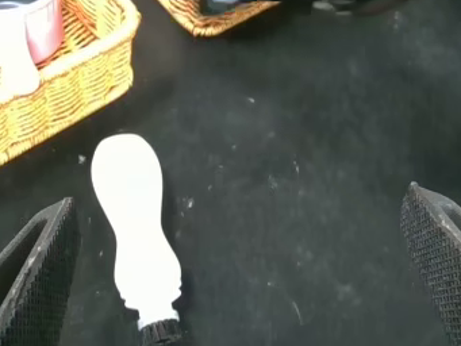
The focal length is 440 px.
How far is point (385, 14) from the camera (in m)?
0.485
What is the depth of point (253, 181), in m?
0.357
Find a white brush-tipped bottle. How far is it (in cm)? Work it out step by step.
Location: (125, 166)
Endpoints: (119, 136), (160, 344)
Apparent size = sqrt((160 - 119)^2 + (344 - 136)^2) = 212 px
Real size: about 14.7 cm
Distance from the camera = focal length * real size / apparent size = 440 * 14.7 / 212 = 30.5 cm
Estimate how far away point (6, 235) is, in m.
0.304
